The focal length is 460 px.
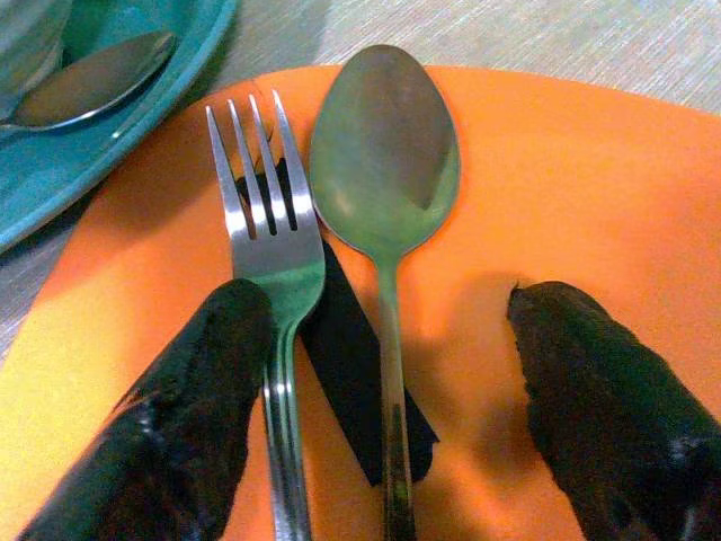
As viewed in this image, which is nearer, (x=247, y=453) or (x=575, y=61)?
(x=247, y=453)

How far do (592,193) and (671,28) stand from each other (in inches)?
2.78

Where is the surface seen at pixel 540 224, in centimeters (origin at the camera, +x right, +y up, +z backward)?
(4.4, 1.0, -11.2)

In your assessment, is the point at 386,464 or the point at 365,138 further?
the point at 365,138

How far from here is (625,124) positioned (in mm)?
120

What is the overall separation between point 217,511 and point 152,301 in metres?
0.057

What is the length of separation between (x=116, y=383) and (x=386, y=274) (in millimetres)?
66

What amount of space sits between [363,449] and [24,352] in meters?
0.080

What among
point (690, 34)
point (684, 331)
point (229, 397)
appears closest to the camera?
point (229, 397)

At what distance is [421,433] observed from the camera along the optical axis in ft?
0.316

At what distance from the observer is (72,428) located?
0.099m

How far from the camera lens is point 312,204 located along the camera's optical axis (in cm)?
11.4

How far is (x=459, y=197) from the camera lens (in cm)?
11.9

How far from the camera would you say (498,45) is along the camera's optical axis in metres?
0.147

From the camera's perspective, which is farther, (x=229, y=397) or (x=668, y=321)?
(x=668, y=321)

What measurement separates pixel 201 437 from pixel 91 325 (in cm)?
5.9

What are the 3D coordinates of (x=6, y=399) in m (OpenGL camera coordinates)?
(-0.078, -0.029, -0.100)

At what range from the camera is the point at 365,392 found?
100 millimetres

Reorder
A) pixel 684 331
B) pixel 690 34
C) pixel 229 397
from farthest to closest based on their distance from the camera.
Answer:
pixel 690 34 > pixel 684 331 > pixel 229 397

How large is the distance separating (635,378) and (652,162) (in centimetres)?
7.4

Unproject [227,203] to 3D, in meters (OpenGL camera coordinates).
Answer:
(-0.034, 0.016, -0.117)

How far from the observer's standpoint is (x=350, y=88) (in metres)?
0.118

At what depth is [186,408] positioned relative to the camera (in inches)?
2.48
